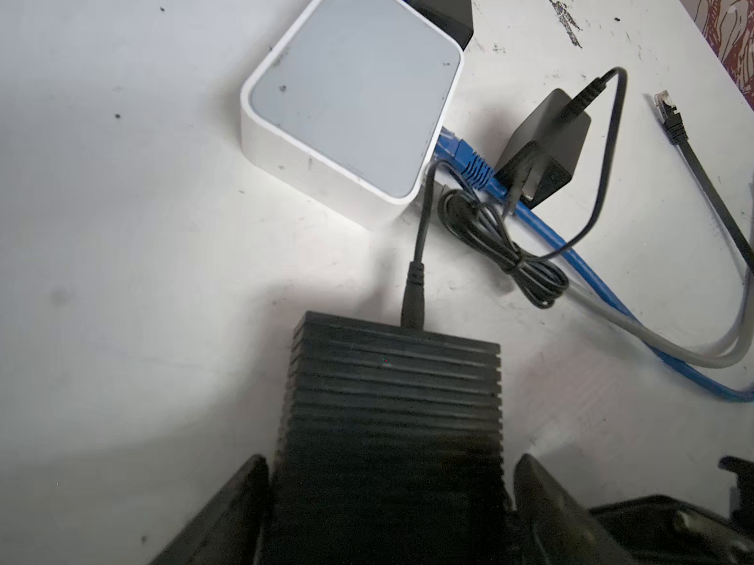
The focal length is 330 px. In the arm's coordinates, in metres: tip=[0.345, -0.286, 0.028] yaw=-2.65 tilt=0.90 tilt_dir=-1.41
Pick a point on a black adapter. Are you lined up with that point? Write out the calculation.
Black adapter: at (544, 145)
Spot straight below the gripper: (385, 471)
Gap right in the picture ≈ 0.069 m
Gap up in the picture ≈ 0.118 m
Picture right, in the arm's axes = (cos(yaw), sin(yaw)) = (cos(-2.65), sin(-2.65)) = (-0.882, -0.472)
Picture up, in the arm's axes = (-sin(yaw), cos(yaw)) = (0.472, -0.882)
Move = gap right × picture right + gap up × picture up = 0.069 × (-0.882, -0.472) + 0.118 × (0.472, -0.882) = (-0.005, -0.137) m
Goal = tip + move = (0.345, -0.286) + (-0.005, -0.137) = (0.340, -0.423) m
Length of the move = √((-0.005)² + (-0.137)²) = 0.137 m
Lined up (within 0.02 m)? 0.137 ≥ 0.02, so no
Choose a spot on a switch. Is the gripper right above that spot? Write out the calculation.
Switch: at (393, 402)
Spot straight below the gripper: (385, 471)
Gap right in the picture ≈ -0.002 m
Gap up in the picture ≈ 0.017 m
Picture right, in the arm's axes = (cos(yaw), sin(yaw)) = (cos(-2.65), sin(-2.65)) = (-0.882, -0.472)
Picture up, in the arm's axes = (-sin(yaw), cos(yaw)) = (0.472, -0.882)
Move = gap right × picture right + gap up × picture up = -0.002 × (-0.882, -0.472) + 0.017 × (0.472, -0.882) = (0.010, -0.014) m
Goal = tip + move = (0.345, -0.286) + (0.010, -0.014) = (0.355, -0.300) m
Length of the move = √(0.010² + (-0.014)²) = 0.017 m
Lined up (within 0.02 m)? 0.017 < 0.02, so yes
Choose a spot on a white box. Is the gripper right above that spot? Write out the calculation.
White box: at (353, 100)
Spot straight below the gripper: (385, 471)
Gap right in the picture ≈ -0.015 m
Gap up in the picture ≈ 0.119 m
Picture right, in the arm's axes = (cos(yaw), sin(yaw)) = (cos(-2.65), sin(-2.65)) = (-0.882, -0.472)
Picture up, in the arm's axes = (-sin(yaw), cos(yaw)) = (0.472, -0.882)
Move = gap right × picture right + gap up × picture up = -0.015 × (-0.882, -0.472) + 0.119 × (0.472, -0.882) = (0.069, -0.098) m
Goal = tip + move = (0.345, -0.286) + (0.069, -0.098) = (0.414, -0.384) m
Length of the move = √(0.069² + (-0.098)²) = 0.120 m
Lined up (within 0.02 m)? 0.120 ≥ 0.02, so no
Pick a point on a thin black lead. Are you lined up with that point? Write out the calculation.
Thin black lead: at (414, 291)
Spot straight below the gripper: (385, 471)
Gap right in the picture ≈ 0.010 m
Gap up in the picture ≈ 0.051 m
Picture right, in the arm's axes = (cos(yaw), sin(yaw)) = (cos(-2.65), sin(-2.65)) = (-0.882, -0.472)
Picture up, in the arm's axes = (-sin(yaw), cos(yaw)) = (0.472, -0.882)
Move = gap right × picture right + gap up × picture up = 0.010 × (-0.882, -0.472) + 0.051 × (0.472, -0.882) = (0.015, -0.050) m
Goal = tip + move = (0.345, -0.286) + (0.015, -0.050) = (0.360, -0.336) m
Length of the move = √(0.015² + (-0.050)²) = 0.052 m
Lined up (within 0.02 m)? 0.052 ≥ 0.02, so no
